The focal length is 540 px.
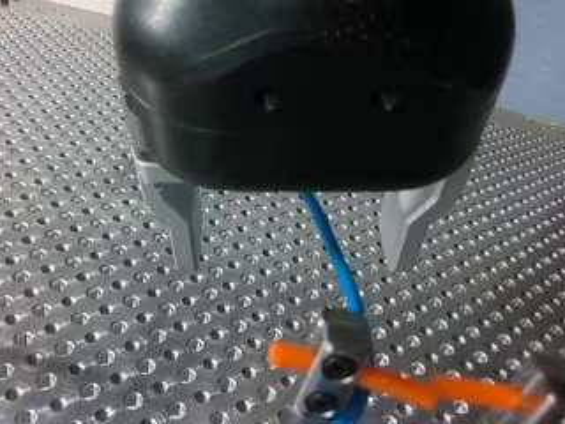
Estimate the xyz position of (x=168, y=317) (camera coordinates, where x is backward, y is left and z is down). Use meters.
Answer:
(-0.287, 0.062, 0.057)

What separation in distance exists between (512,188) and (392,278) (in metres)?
0.229

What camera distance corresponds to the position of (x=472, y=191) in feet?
1.641

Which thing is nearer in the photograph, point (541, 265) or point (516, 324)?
point (516, 324)

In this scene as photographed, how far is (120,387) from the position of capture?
0.245 metres

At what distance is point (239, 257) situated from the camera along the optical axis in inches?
13.56

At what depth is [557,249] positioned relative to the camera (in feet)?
1.479

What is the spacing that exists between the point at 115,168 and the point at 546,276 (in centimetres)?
33.0

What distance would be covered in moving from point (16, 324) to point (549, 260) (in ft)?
1.245

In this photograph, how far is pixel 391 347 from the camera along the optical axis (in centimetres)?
31.1

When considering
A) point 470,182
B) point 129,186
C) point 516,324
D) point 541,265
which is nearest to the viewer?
point 516,324

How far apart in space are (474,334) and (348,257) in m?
0.092

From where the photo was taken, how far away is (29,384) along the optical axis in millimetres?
235

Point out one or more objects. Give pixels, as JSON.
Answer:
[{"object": "small metal clip", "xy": [336, 352]}, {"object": "blue cable", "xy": [332, 244]}]

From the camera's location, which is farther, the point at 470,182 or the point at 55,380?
the point at 470,182

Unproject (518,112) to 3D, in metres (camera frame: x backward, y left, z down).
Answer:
(-0.756, -0.319, -0.135)

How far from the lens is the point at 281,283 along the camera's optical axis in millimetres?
333

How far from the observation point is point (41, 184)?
0.358m
